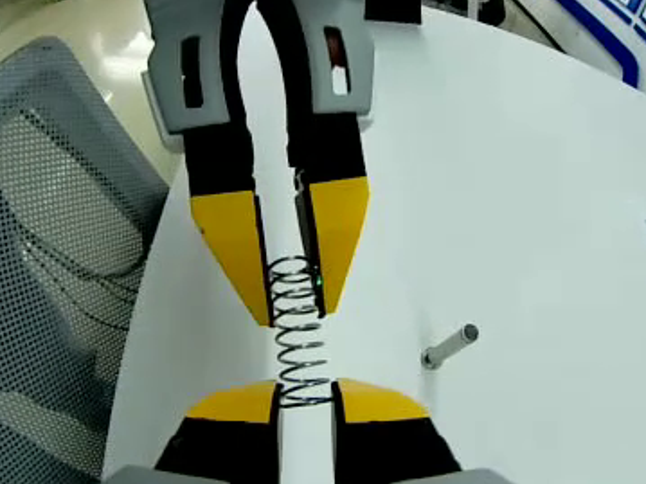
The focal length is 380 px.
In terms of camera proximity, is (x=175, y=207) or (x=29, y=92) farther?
(x=175, y=207)

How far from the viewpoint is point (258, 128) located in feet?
1.164

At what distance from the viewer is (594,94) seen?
58.0cm

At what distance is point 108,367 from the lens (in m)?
0.256

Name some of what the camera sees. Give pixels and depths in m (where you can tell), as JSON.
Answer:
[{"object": "pin", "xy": [450, 342], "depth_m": 0.223}, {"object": "spring", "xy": [297, 342]}]

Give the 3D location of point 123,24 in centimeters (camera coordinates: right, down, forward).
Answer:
(-123.4, -131.8, 182.2)

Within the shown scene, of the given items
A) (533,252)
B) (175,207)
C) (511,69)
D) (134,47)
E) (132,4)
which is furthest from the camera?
(132,4)

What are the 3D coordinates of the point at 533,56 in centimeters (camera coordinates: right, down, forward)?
(42.0, -35.1, 59.8)

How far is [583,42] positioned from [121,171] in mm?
3480

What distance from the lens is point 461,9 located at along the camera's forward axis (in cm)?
202.5

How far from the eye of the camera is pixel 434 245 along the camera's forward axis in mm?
313

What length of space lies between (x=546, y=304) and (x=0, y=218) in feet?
1.392

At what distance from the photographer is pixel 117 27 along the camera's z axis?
5.889 feet

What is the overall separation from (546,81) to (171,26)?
65.5 centimetres

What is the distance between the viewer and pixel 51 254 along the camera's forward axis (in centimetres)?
21.3

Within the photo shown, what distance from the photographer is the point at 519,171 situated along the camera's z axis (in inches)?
15.27

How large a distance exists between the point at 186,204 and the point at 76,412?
0.193m

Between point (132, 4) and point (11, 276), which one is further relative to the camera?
point (132, 4)
